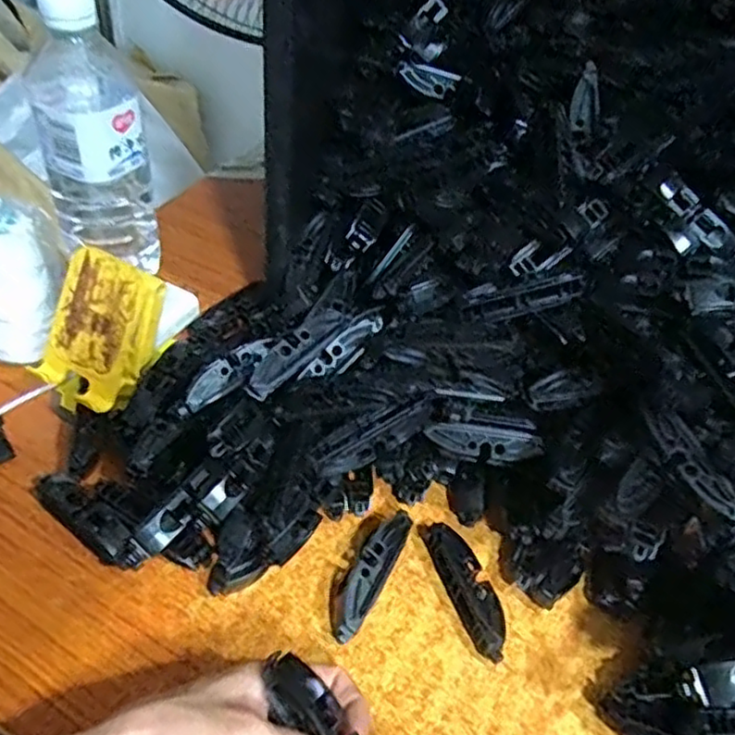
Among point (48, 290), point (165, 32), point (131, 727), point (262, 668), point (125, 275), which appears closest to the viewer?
point (131, 727)

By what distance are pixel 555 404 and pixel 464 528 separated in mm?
94

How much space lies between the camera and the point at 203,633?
13.92 inches

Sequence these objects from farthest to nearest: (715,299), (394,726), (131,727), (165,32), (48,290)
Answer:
1. (165,32)
2. (48,290)
3. (715,299)
4. (394,726)
5. (131,727)

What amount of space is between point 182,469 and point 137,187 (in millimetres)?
229

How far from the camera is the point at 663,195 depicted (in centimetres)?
42.1

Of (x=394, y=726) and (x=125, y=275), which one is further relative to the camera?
(x=125, y=275)

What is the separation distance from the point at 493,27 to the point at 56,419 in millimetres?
402

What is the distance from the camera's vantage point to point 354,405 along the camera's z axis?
15.17 inches

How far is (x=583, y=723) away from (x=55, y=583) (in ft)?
0.933

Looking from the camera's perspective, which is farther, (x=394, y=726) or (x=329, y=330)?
(x=329, y=330)

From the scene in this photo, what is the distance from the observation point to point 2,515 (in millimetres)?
390

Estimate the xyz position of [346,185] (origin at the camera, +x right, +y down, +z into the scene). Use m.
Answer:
(-0.014, -0.126, 0.469)

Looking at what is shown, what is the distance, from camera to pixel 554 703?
1.139 ft

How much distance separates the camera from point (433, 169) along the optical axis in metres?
0.456

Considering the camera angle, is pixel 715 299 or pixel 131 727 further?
pixel 715 299

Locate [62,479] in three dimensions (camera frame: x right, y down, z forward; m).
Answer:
(-0.180, 0.066, 0.400)

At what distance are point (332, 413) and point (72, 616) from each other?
172 mm

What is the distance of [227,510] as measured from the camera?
14.27 inches

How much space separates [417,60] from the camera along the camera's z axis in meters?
0.472

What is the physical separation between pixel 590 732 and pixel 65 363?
37.0 centimetres

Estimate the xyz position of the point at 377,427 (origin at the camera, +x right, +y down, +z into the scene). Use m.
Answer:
(0.005, 0.034, 0.382)

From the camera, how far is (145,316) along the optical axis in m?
0.431
